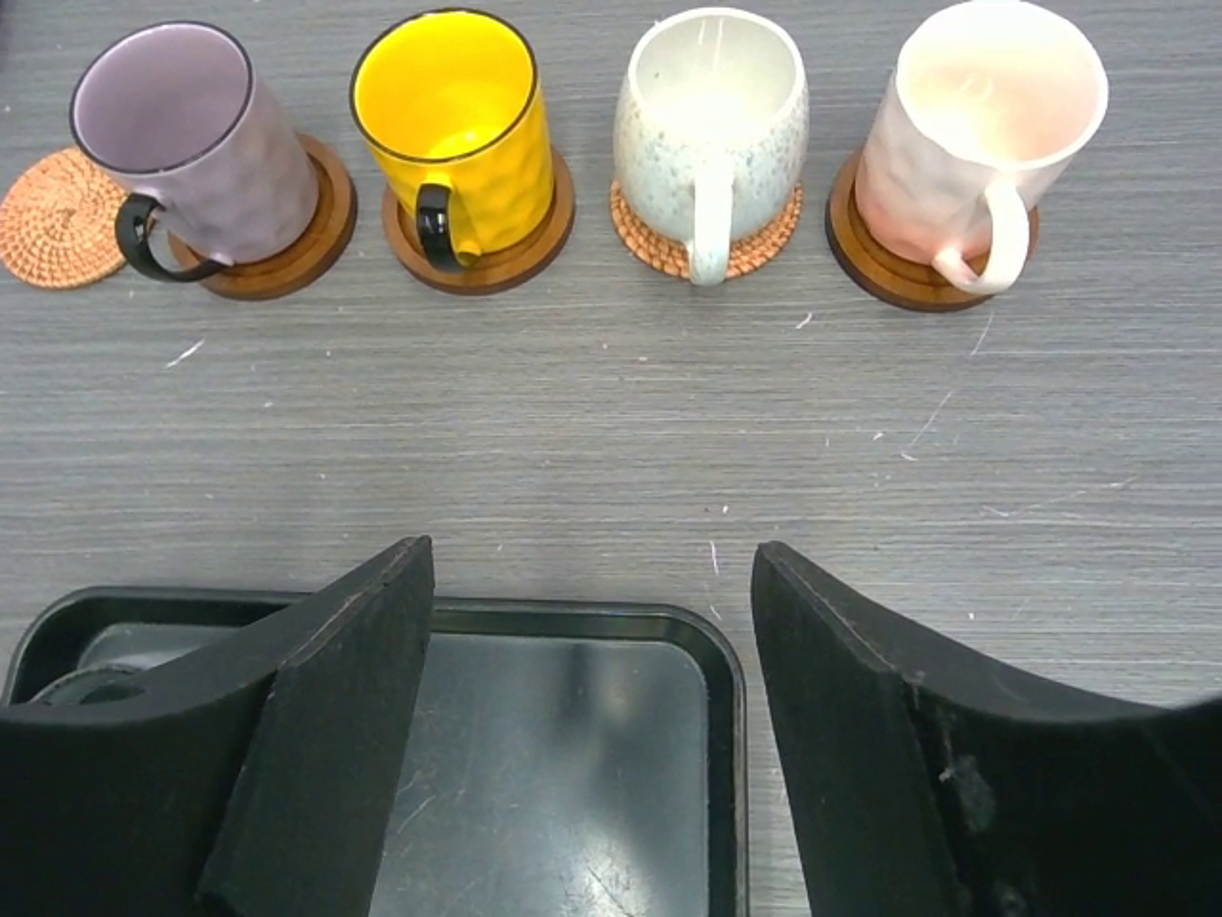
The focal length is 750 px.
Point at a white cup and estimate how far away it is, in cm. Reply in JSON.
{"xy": [715, 113], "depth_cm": 38.0}
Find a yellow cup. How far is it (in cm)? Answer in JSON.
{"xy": [447, 94], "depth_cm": 38.4}
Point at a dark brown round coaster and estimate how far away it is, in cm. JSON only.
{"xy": [909, 285], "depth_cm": 38.6}
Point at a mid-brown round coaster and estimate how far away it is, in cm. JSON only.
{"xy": [308, 258], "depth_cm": 41.6}
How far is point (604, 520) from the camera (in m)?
0.374
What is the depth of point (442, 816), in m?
0.338
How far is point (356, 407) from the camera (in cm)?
40.1
